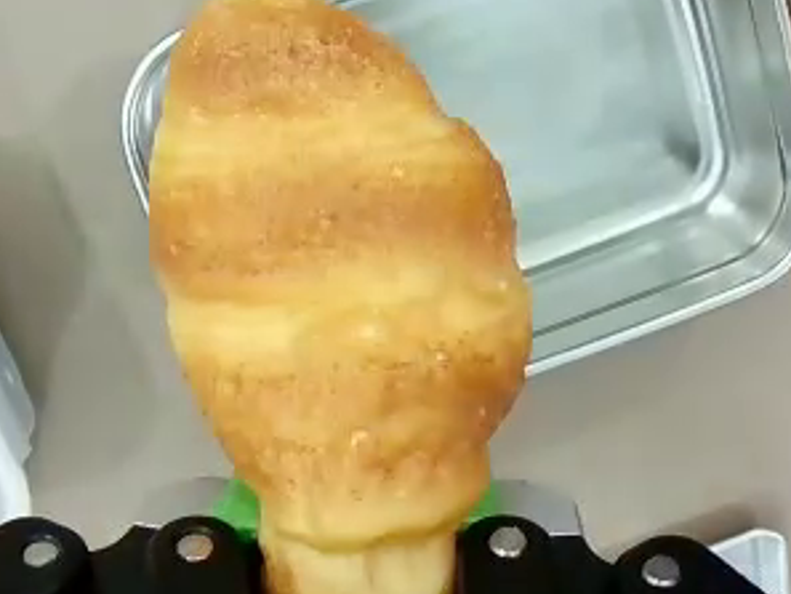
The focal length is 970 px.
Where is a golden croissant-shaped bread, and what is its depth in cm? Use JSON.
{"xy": [328, 217], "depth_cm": 10.5}
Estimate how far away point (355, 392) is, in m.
0.102
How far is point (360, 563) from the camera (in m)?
0.102
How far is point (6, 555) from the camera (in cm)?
9.7
